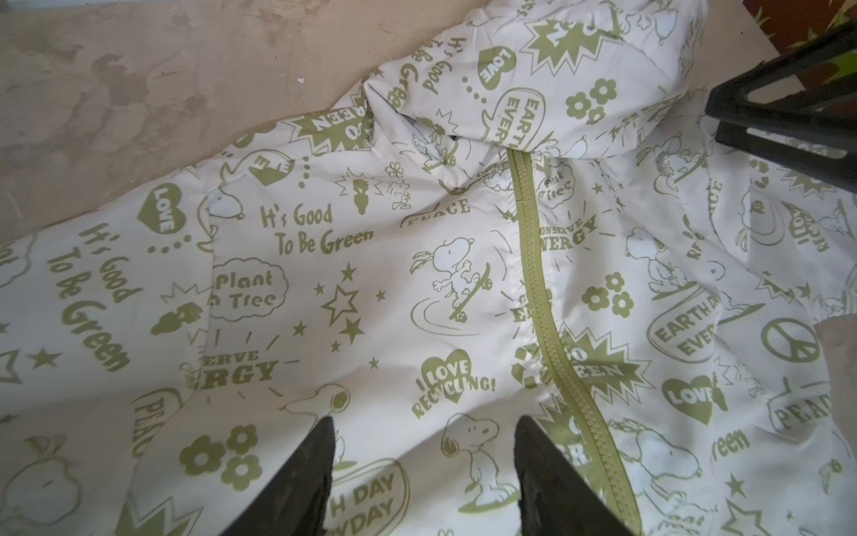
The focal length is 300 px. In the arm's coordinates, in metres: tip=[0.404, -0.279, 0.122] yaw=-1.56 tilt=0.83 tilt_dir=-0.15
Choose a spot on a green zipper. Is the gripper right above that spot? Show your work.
Green zipper: at (605, 470)
Spot straight below the gripper: (399, 408)
Gap right in the picture ~ 0.115 m
Gap up in the picture ~ -0.029 m
Picture right, in the arm's axes = (cos(yaw), sin(yaw)) = (cos(-1.56), sin(-1.56)) = (0.011, -1.000)
Picture up, in the arm's axes = (-sin(yaw), cos(yaw)) = (1.000, 0.011)
Move = gap right * picture right + gap up * picture up = 0.115 * (0.011, -1.000) + (-0.029) * (1.000, 0.011) = (-0.028, -0.115) m
Goal = tip + move = (0.404, -0.279) + (-0.028, -0.115) = (0.376, -0.394) m
Distance to move = sqrt((-0.028)**2 + (-0.115)**2) = 0.118 m
Lined up (within 0.02 m)? 0.118 >= 0.02, so no
